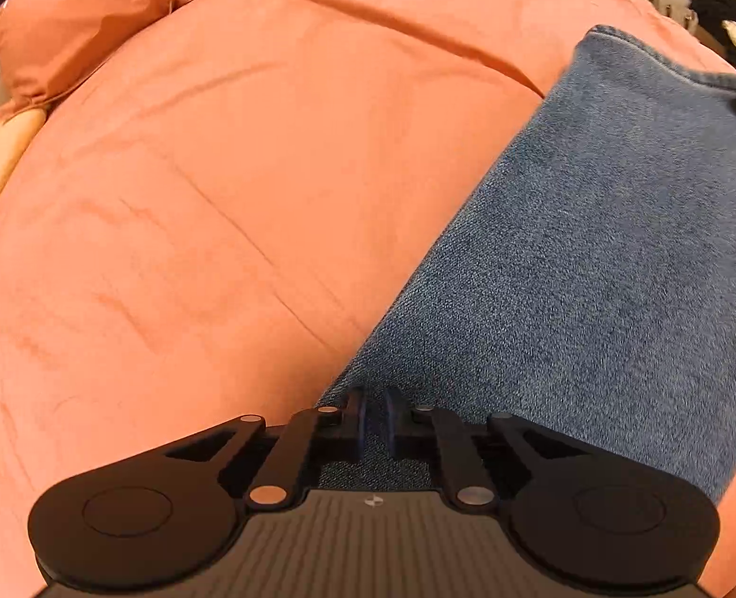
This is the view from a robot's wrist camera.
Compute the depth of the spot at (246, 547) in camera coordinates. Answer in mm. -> 44 millimeters
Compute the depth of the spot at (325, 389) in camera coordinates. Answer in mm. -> 141 millimeters
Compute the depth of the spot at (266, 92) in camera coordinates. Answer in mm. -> 208 millimeters
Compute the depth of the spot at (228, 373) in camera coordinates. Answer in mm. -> 149 millimeters
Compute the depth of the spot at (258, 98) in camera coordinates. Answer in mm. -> 207 millimeters
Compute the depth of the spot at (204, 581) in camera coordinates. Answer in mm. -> 35 millimeters
